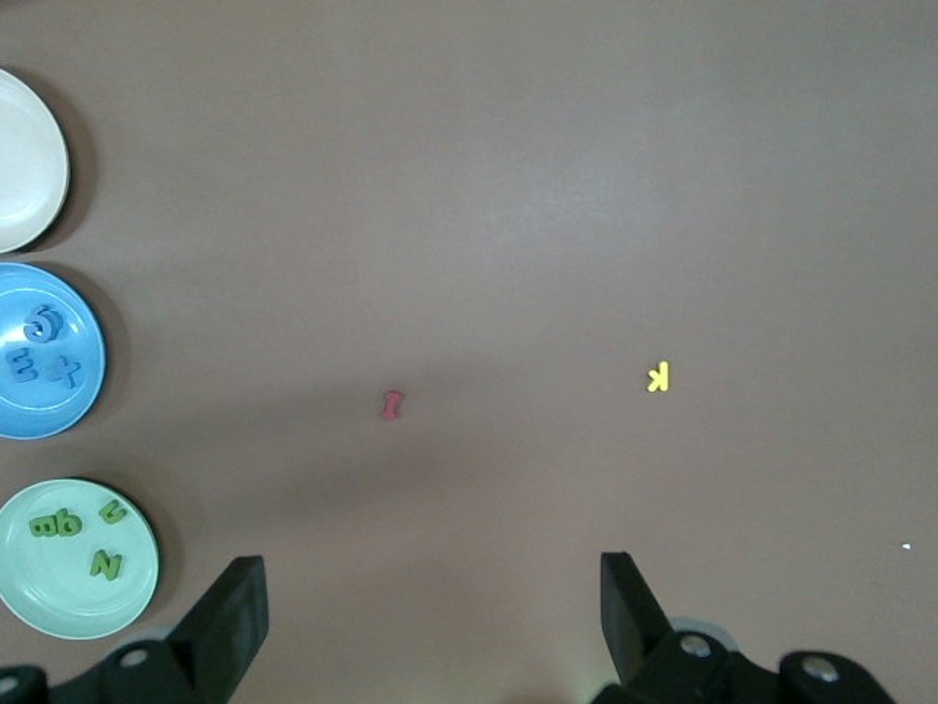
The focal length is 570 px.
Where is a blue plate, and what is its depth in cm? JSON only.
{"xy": [50, 333], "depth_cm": 64.1}
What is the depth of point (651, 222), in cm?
61.6
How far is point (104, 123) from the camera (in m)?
0.62
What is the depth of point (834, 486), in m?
0.65
